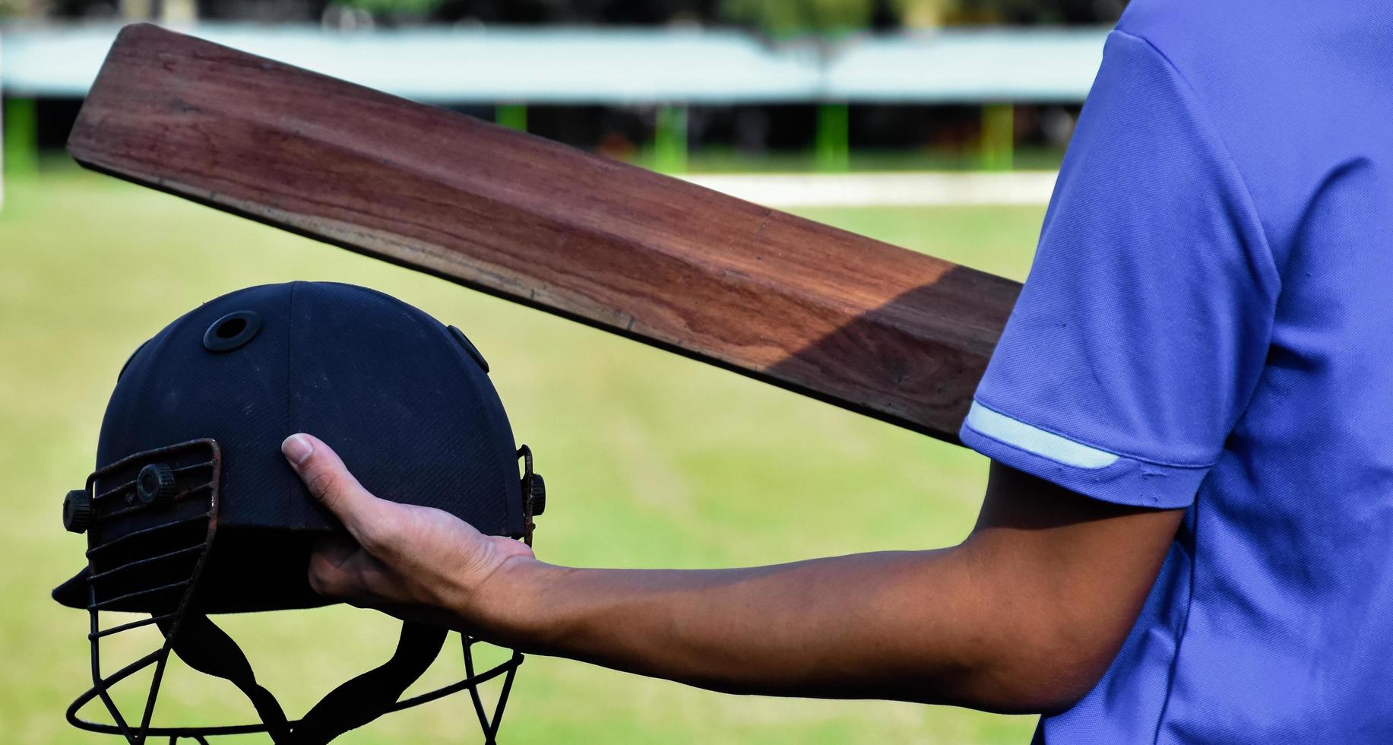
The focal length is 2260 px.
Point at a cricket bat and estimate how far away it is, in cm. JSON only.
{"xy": [549, 227], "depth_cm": 136.5}
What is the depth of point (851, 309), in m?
1.365
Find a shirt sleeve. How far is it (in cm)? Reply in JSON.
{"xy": [1131, 302], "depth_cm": 100.9}
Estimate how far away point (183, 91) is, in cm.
138.9
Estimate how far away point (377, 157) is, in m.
1.377
